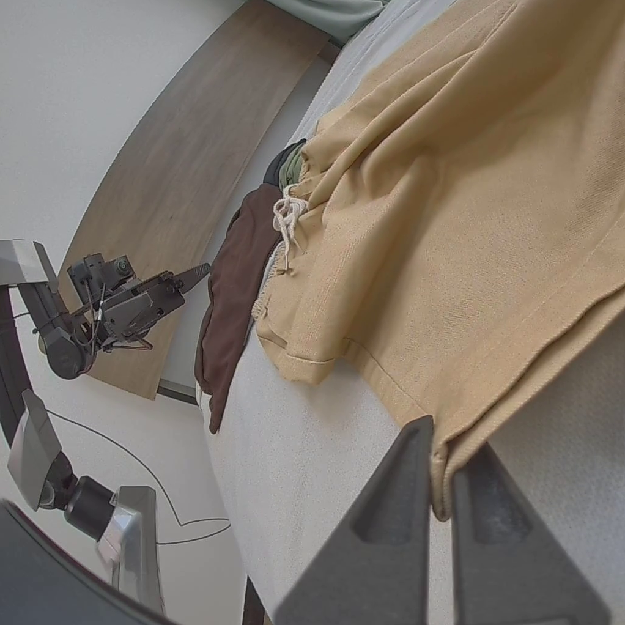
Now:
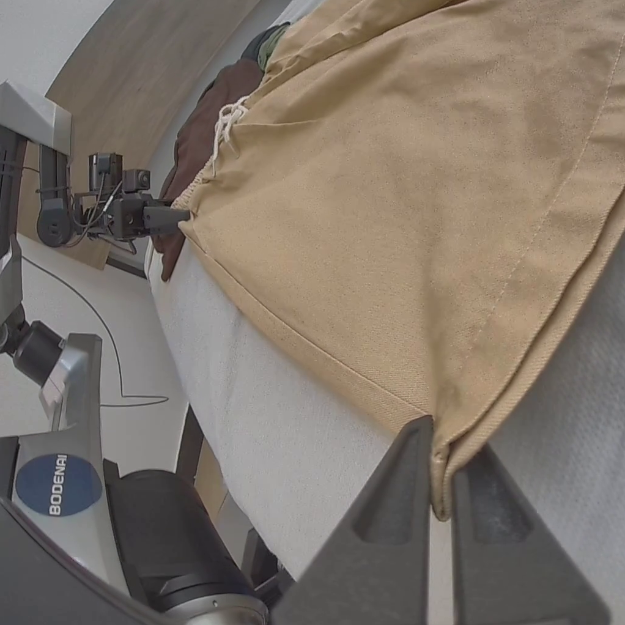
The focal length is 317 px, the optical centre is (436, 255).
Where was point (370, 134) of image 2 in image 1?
[426, 352]
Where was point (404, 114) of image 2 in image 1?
[473, 329]
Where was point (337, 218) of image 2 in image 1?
hidden
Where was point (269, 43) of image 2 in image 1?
[287, 166]
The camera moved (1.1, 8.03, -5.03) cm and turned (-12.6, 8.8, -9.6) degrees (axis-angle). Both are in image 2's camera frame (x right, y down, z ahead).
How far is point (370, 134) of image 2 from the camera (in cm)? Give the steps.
Match in image 1: (426, 352)
Lens distortion: small
Without the rotation = (426, 352) rotated by (12.6, -8.8, 9.6) degrees = (368, 274)
Disparity in y = 274 - 134 = 140 px
Pixels from centre = 274 - 255 = 19 px
Depth = (focal length × move down - pixels from centre × move ahead) / disparity = (317 × 8.03 - 19 × (-5.03)) / 140 = (2545.51 - (-95.57)) / 140 = 2641.08 / 140 = 18.9 cm
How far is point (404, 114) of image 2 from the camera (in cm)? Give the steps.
Match in image 1: (473, 329)
Lens distortion: too large to triangulate
Depth by eye ≈ 16.8 cm
